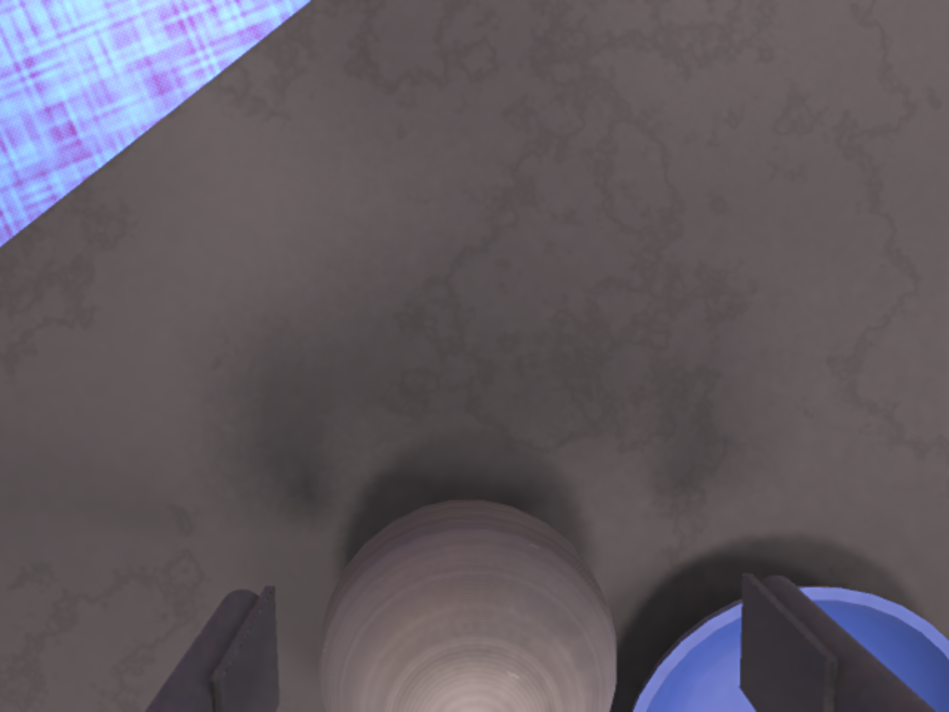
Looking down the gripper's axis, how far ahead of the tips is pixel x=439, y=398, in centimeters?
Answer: 6.4
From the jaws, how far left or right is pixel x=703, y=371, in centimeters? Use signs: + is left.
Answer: -5.6
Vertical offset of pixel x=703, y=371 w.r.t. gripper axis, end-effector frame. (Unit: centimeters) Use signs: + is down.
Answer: -3.9
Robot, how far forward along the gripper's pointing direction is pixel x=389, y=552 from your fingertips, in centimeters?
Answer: 2.0
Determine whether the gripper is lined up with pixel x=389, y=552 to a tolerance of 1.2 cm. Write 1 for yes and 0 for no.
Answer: 0
